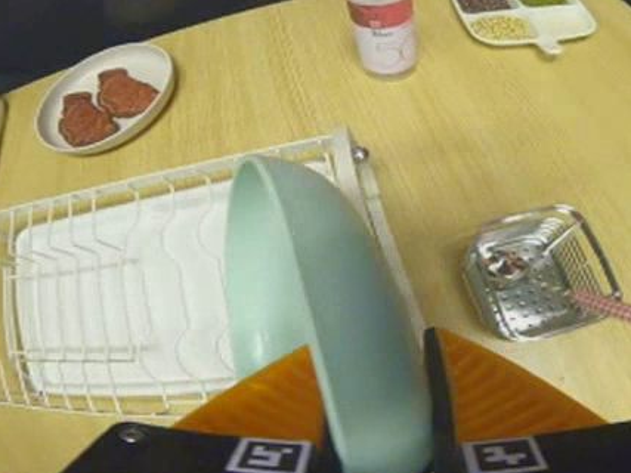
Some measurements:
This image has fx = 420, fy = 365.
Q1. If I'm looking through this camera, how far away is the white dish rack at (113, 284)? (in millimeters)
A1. about 352 millimeters

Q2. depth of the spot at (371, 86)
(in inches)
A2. about 16.5 inches

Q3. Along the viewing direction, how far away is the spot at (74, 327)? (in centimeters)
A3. about 33.8 centimeters

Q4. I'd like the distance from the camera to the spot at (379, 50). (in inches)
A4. about 15.1 inches

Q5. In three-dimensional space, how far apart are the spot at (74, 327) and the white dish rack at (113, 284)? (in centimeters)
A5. about 6.2 centimeters

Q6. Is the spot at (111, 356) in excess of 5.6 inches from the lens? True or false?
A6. true

